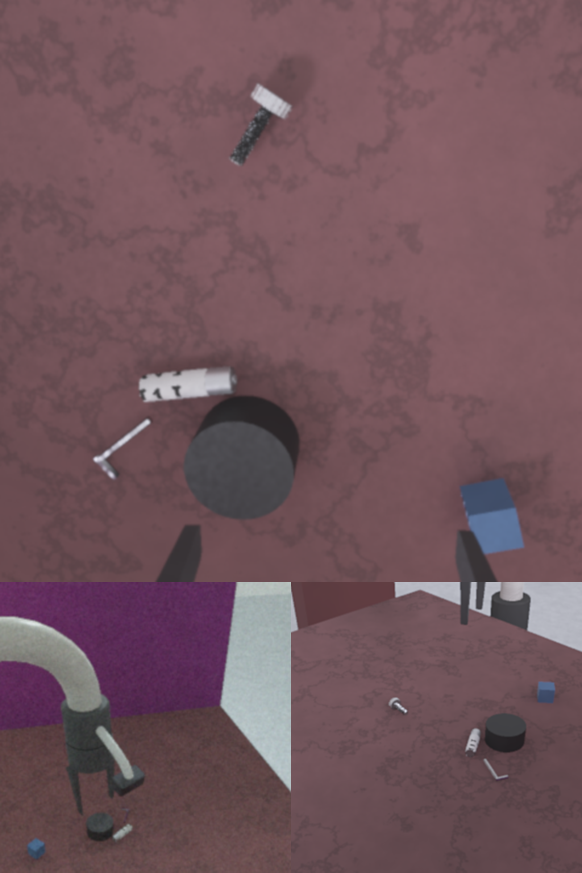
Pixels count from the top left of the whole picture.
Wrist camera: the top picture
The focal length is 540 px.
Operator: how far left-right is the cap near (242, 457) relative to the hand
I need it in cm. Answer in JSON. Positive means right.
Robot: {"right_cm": -4.5}
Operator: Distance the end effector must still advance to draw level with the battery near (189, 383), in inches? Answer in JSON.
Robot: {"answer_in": 5.9}
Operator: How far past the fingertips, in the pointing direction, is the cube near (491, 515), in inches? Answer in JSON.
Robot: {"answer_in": 5.1}
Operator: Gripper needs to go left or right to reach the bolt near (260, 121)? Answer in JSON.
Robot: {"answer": "left"}
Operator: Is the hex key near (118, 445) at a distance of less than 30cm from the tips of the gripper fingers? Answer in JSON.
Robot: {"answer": true}
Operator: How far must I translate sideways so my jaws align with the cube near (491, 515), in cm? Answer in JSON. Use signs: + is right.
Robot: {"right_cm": 8.4}
